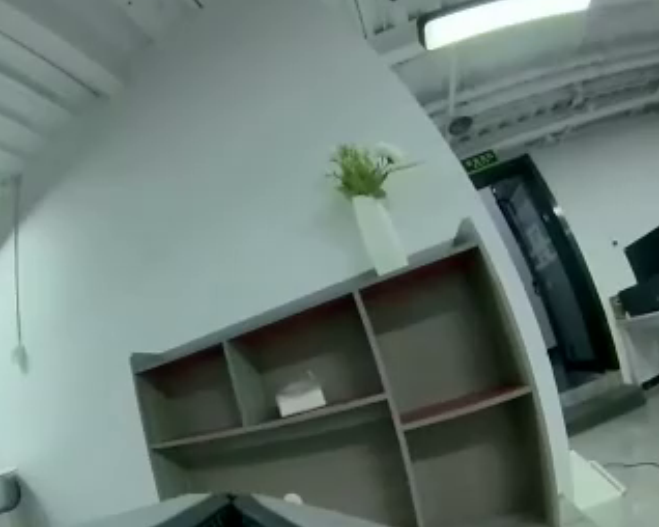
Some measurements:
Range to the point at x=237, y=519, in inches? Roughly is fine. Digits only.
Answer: 3
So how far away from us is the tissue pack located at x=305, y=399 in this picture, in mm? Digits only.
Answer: 612
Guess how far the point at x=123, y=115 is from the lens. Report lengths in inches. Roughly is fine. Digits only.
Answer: 48
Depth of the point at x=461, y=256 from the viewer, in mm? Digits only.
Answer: 628
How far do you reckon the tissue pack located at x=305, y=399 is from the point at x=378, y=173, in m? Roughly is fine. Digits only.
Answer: 0.50
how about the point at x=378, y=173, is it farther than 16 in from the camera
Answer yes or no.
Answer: Yes
